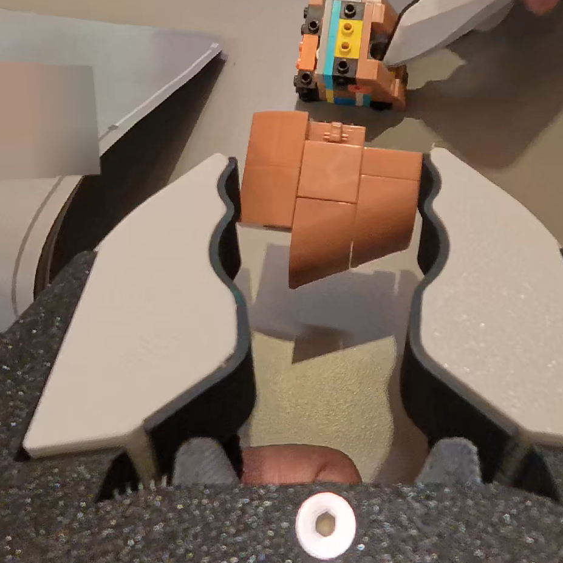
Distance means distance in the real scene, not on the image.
point-to-point distance point (129, 485)–point (217, 133) - 16 cm
farther item, point (489, 167) vs point (265, 197) - point (489, 167)
point (449, 7) depth from viewpoint - 16 cm
depth to point (217, 133) - 21 cm
farther from camera (point (436, 215) vs point (129, 485)) - point (436, 215)
point (259, 179) distance to camera - 13 cm
est. distance point (265, 197) to point (449, 7) - 11 cm
